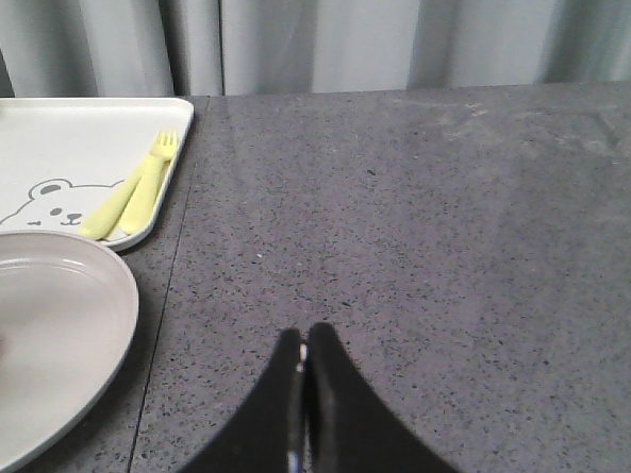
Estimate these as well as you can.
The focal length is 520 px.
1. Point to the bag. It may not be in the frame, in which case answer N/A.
N/A
